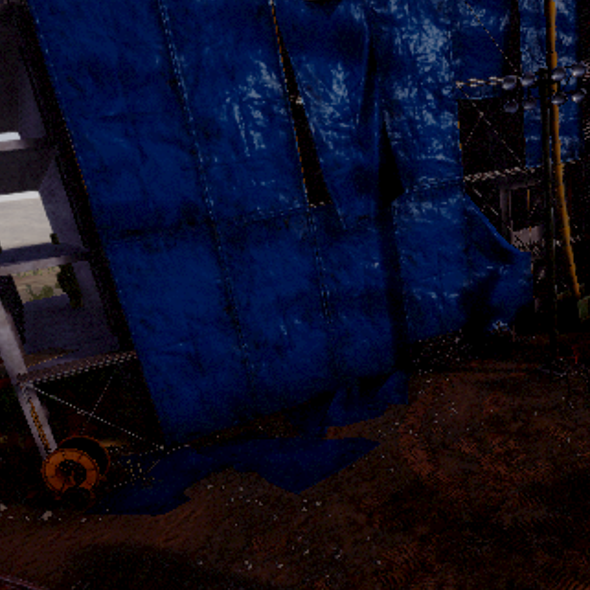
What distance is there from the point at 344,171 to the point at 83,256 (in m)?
10.7

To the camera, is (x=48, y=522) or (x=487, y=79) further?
(x=487, y=79)

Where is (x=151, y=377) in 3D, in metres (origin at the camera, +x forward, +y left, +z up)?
(23.39, 5.40, -3.33)

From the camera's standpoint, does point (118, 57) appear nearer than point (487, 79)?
Yes

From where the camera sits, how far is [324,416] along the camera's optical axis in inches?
914

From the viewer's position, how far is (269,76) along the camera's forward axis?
960 inches

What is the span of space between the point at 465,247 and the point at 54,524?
21.0 m

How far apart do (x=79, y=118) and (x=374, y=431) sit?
47.5 feet

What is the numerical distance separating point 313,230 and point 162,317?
7.05 metres

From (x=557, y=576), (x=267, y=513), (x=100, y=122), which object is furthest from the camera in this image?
(x=100, y=122)

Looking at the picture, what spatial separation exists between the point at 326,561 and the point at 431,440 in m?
7.05

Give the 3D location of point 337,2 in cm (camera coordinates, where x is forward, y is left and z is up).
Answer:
(2517, -186, 1088)

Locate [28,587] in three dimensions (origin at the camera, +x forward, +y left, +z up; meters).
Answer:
(12.50, 5.66, -6.28)

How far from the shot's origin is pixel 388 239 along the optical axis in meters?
26.9

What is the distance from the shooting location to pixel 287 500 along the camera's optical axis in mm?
17527

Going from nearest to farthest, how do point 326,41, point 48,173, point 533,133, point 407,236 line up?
point 326,41, point 407,236, point 533,133, point 48,173

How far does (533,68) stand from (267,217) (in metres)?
15.3

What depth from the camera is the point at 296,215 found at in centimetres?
2518

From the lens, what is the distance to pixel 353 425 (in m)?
22.3

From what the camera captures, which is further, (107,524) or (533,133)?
(533,133)

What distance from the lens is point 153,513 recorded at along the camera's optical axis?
18.5 metres

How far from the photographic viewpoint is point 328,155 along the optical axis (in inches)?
991

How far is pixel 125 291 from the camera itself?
22890mm
